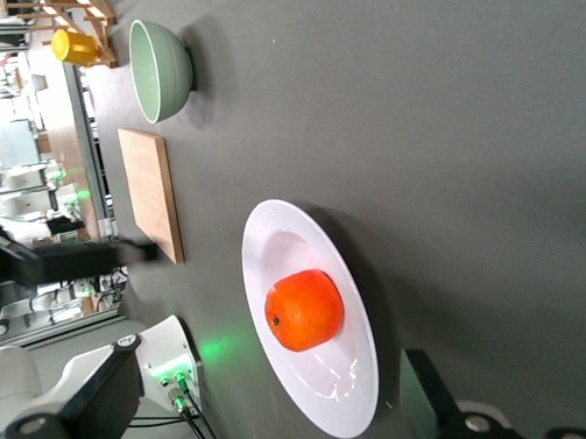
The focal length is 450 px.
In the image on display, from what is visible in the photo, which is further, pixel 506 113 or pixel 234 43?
pixel 234 43

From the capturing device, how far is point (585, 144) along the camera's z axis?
0.669ft

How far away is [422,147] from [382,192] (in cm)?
5.3

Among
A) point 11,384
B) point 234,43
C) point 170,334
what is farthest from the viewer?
point 170,334

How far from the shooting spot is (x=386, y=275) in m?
0.35

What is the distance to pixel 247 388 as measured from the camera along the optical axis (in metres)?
0.70

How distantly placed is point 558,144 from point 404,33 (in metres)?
0.12

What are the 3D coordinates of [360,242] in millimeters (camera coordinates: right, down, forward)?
(55, 19, 368)

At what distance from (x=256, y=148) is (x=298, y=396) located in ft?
0.86

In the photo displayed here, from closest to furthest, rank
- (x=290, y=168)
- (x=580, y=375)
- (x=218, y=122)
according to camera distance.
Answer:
(x=580, y=375)
(x=290, y=168)
(x=218, y=122)

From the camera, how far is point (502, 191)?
246 mm

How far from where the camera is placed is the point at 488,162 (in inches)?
9.81

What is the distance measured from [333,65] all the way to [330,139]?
0.191ft

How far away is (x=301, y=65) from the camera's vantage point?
380mm

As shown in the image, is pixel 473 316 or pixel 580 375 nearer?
pixel 580 375

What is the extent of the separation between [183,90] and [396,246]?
37.5 cm

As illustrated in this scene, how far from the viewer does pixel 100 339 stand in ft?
4.67

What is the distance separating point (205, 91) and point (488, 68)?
1.330 ft

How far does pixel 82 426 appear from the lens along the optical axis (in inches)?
4.59

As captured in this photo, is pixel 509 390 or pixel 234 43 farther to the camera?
pixel 234 43

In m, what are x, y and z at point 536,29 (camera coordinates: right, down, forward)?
(0.115, -0.090, 0.209)

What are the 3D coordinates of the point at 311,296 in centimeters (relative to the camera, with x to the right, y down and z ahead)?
(1.6, 6.4, 38.0)

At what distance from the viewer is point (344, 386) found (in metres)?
0.40
